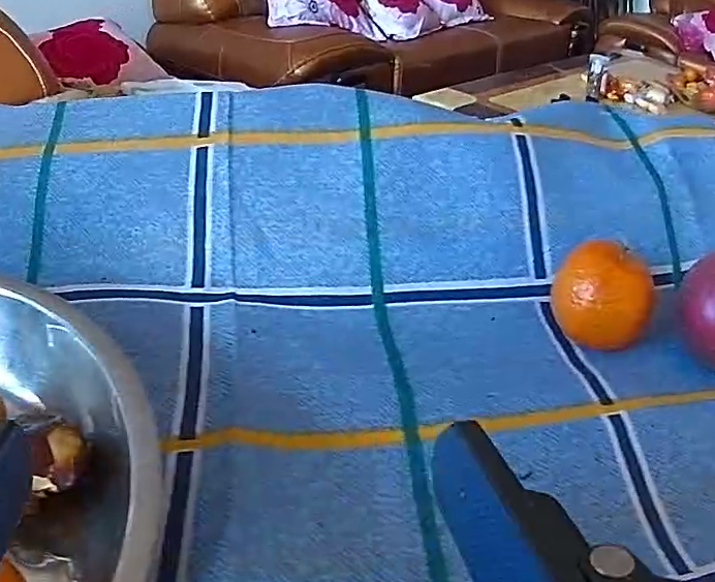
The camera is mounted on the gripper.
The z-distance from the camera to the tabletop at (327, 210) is 28.6 cm.
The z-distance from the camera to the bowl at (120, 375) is 18.1 cm.
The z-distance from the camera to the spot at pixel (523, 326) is 27.2 cm.
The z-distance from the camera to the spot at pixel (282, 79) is 188.4 cm.
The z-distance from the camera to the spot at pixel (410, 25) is 235.7 cm.
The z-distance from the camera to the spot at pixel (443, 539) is 18.2 cm.
